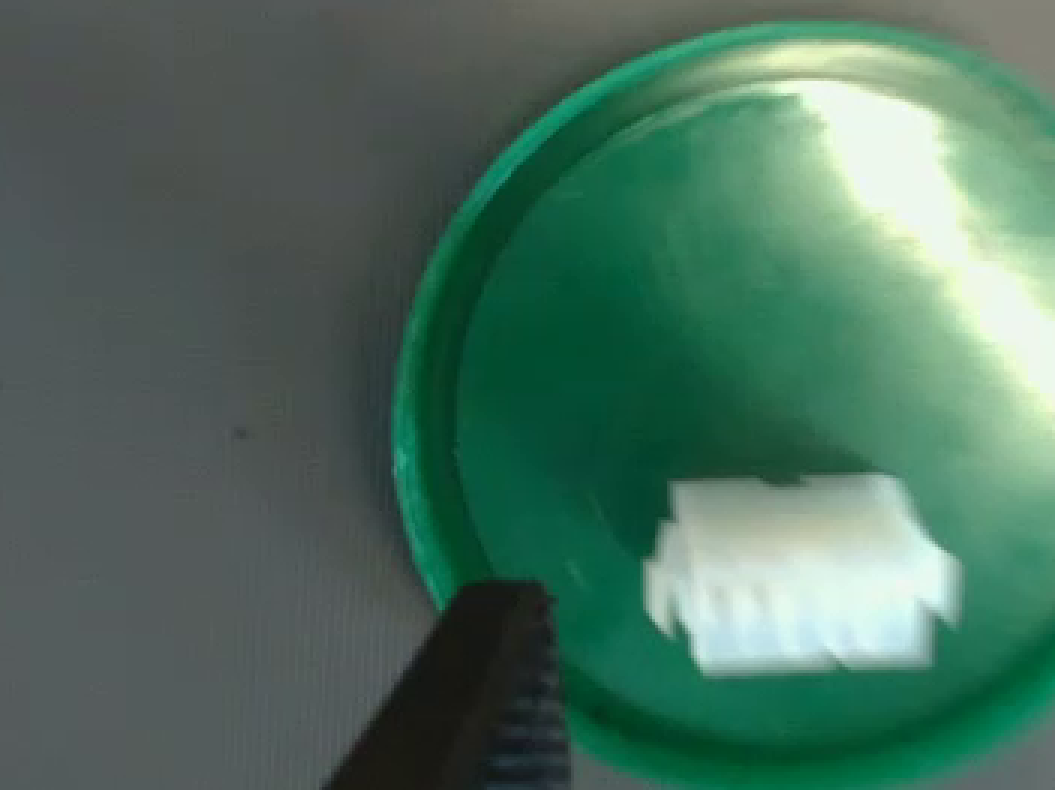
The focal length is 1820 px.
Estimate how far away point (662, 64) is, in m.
0.193
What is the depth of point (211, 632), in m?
0.205
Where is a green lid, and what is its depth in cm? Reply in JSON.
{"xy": [831, 205], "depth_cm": 20.0}
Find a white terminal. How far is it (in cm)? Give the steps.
Location: (801, 581)
Opposite edges: (643, 581), (958, 568)
Apparent span = sqrt((958 - 643)**2 + (581 - 568)**2) = 315 px
Actual span ~ 3.6 cm
Depth = focal length * actual span / apparent span = 1820 * 3.6 / 315 = 20.8 cm
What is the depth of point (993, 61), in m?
0.199
